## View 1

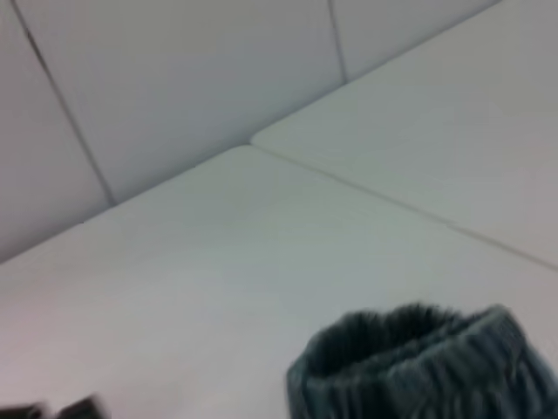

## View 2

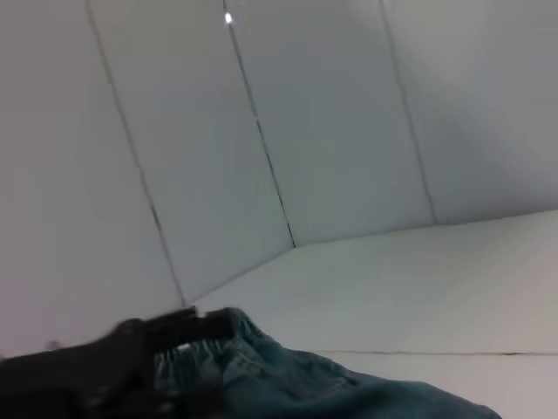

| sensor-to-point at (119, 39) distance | 41.5 inches |
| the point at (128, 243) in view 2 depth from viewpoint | 39.9 inches |
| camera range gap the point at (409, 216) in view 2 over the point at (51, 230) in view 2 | 9.1 inches |
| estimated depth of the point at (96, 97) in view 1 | 25.1 inches |
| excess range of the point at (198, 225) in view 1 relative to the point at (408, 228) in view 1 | 4.0 inches |
